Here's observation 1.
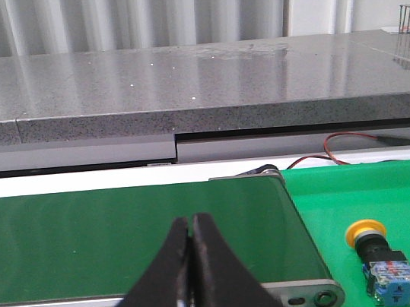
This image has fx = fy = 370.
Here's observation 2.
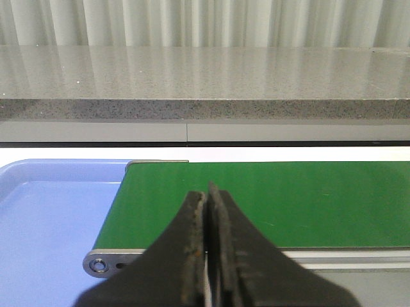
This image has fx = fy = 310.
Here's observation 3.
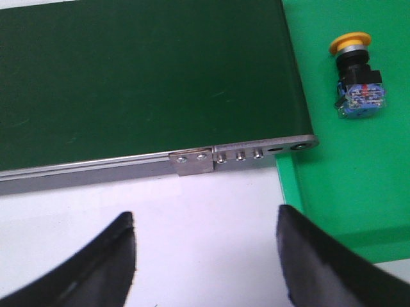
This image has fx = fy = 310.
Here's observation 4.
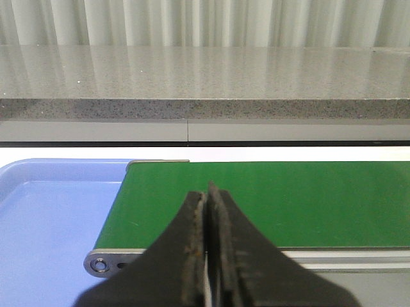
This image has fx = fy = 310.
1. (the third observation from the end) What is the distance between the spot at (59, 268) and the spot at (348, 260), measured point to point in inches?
11.1
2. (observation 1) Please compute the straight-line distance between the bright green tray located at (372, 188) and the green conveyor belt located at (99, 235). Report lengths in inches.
13.7
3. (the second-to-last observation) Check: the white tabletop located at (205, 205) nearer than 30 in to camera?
yep
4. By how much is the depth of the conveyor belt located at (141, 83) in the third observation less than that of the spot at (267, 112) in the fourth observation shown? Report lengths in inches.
12.6
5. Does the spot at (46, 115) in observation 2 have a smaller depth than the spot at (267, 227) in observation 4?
nope
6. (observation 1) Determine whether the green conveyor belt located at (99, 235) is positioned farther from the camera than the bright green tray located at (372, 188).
nope
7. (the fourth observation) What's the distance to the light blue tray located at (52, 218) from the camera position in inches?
15.8
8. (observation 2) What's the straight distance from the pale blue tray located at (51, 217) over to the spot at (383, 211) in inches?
15.1
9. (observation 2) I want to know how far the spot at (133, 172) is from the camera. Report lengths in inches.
14.9
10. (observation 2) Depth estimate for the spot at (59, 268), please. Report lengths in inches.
13.0
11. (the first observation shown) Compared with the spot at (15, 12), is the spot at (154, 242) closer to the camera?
yep
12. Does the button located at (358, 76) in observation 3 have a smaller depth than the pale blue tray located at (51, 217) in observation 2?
yep
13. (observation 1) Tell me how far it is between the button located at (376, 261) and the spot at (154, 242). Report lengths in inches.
7.5
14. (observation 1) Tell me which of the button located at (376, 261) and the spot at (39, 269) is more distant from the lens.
button located at (376, 261)
